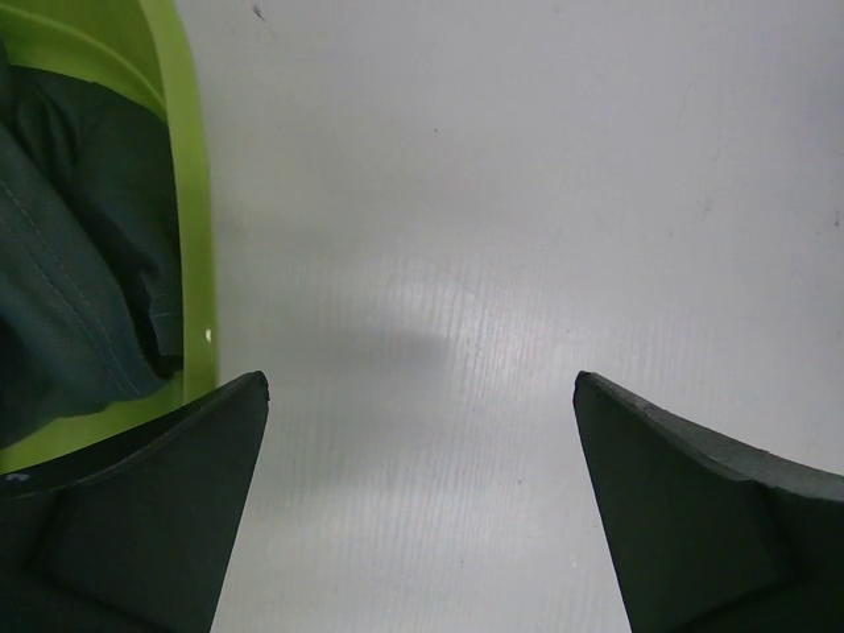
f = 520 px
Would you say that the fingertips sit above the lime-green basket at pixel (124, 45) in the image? no
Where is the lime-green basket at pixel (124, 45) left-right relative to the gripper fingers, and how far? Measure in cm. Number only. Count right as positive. -10.2
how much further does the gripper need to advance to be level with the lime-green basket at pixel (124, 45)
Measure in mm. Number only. 107
